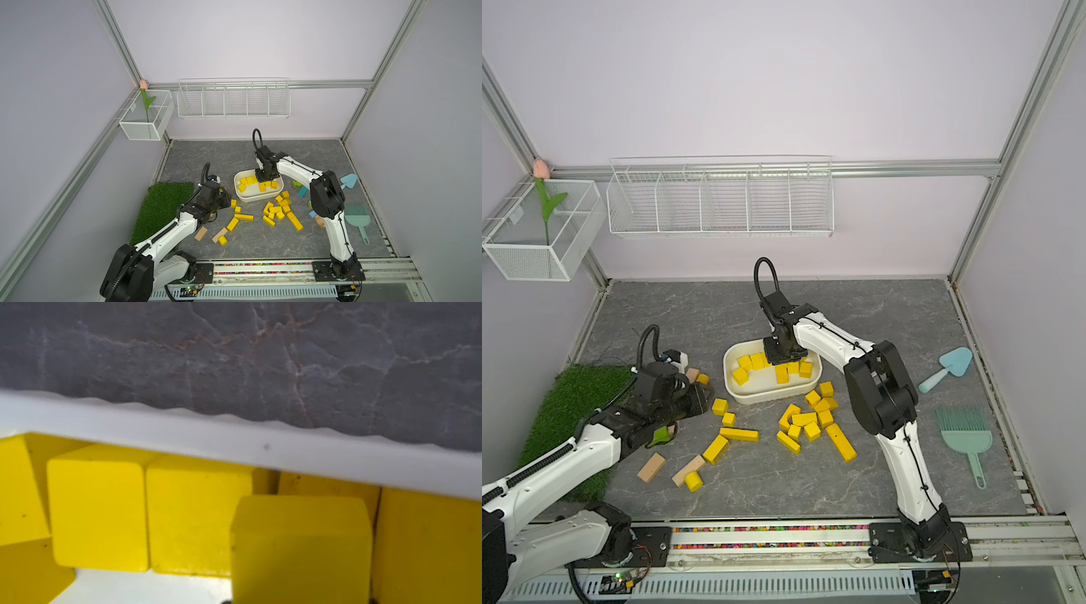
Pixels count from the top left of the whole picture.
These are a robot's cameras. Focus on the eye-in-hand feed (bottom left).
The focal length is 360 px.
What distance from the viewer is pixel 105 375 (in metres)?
0.138

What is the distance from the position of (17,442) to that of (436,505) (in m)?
0.115

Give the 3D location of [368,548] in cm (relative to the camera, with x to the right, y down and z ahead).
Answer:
(2.5, 1.7, 7.0)

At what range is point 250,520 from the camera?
0.254 feet

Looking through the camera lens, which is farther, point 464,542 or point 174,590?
point 174,590

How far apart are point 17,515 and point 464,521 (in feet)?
0.406

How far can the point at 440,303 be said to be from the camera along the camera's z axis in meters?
0.100

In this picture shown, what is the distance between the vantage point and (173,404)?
0.434ft

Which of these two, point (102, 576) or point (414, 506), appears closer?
point (414, 506)

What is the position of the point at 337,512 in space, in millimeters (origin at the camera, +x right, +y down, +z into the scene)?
(21, 12, 78)

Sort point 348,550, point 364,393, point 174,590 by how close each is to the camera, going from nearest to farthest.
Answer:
point 348,550 < point 364,393 < point 174,590

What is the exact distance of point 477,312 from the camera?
3.83 inches

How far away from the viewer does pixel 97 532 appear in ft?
0.366

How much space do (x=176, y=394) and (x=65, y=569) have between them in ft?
0.253

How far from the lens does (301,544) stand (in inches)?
2.86

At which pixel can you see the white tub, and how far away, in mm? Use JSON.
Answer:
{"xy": [278, 439], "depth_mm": 57}

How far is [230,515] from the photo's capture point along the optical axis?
0.324 ft
